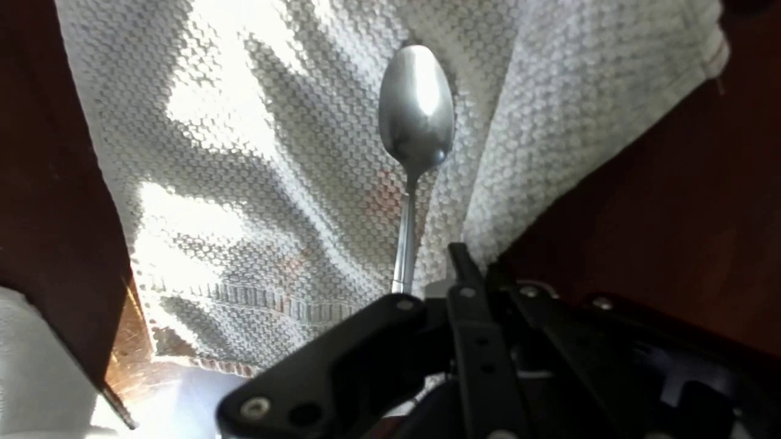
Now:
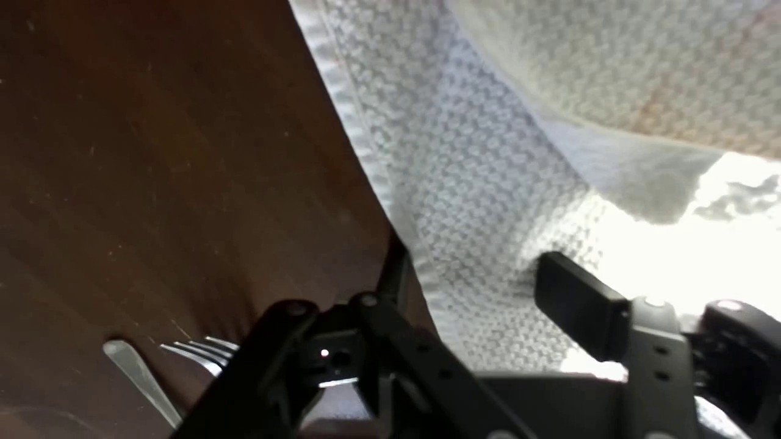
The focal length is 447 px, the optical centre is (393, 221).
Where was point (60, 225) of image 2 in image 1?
out of view
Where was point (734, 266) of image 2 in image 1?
[211, 247]
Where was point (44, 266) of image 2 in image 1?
out of view
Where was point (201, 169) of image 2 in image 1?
out of view
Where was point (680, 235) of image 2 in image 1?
[176, 211]
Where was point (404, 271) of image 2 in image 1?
on the gripper
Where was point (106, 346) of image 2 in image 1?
out of view
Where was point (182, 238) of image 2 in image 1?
out of view
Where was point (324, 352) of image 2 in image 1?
on the gripper
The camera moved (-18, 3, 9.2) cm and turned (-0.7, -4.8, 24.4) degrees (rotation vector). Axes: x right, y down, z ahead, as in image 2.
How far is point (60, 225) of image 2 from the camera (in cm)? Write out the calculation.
Same point in image 1: out of view, so can't triangulate
Estimated depth ≈ 16.4 cm
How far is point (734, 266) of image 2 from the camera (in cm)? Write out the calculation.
Same point in image 1: (211, 247)
Lens distortion: small
With the camera's turn undone = (211, 247) rotated by (0.7, 4.8, -24.4) degrees = (277, 304)
Shift in x = 277 − 734 = -457 px
Pixels from centre = 277 − 393 = -116 px
Depth = (focal length × move right − pixels from centre × move ahead) ÷ shift = (447 × (-18) − (-116) × 9.2) ÷ (-457) = (-8046 − (-1067.2)) ÷ (-457) = -6978.8 ÷ (-457) = 15.3 cm
